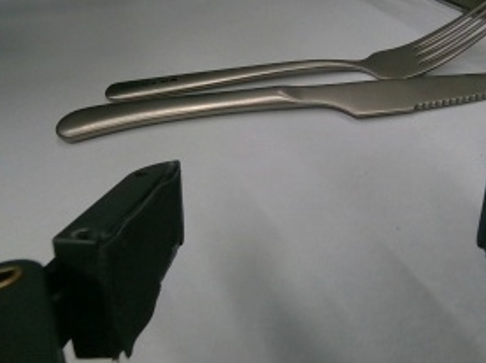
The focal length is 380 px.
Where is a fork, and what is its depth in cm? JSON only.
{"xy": [406, 60], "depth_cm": 18.2}
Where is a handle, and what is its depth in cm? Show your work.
Pixel: (102, 120)
Edge pixels: (56, 128), (292, 92)
Size in pixels = sqrt((292 - 56)**2 + (128 - 92)**2) = 239 px
Actual size ~ 11.1 cm
Distance = focal length * actual size / size in pixels = 380 * 11.1 / 239 = 17.6 cm
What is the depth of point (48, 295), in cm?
5.6
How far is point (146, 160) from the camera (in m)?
0.164
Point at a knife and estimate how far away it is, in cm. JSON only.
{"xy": [369, 99], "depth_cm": 16.8}
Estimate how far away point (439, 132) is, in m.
0.156
